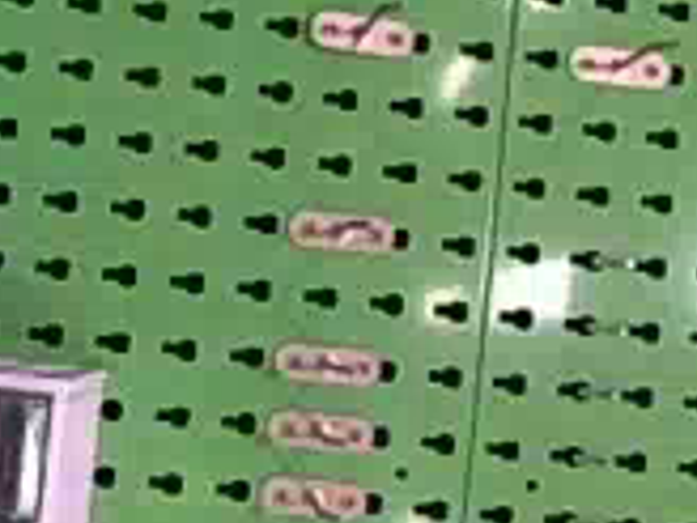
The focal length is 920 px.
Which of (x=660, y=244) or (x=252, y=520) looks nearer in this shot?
(x=252, y=520)

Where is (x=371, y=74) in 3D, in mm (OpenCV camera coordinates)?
(16, -140, 703)

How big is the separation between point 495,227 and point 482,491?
0.652ft

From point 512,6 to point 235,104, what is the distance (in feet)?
0.735

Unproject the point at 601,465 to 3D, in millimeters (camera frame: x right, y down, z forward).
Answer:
(192, 157, 711)

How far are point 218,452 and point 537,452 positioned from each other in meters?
0.240

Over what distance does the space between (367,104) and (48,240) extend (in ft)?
0.848

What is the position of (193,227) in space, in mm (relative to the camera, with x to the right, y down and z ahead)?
(-116, -25, 675)

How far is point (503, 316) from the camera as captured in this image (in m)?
0.734

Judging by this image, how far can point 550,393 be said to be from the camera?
2.309 ft

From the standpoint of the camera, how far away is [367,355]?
687mm

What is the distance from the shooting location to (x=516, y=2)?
0.721 m

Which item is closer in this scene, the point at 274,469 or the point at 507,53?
the point at 274,469

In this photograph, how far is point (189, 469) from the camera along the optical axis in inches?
26.15

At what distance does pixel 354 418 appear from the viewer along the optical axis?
0.683m

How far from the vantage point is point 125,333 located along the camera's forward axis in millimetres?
663

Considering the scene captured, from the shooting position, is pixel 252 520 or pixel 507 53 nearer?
pixel 252 520

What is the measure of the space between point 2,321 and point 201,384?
15.4cm

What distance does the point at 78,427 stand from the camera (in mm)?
573

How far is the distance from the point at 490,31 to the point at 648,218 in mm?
186

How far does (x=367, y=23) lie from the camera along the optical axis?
69.0 centimetres
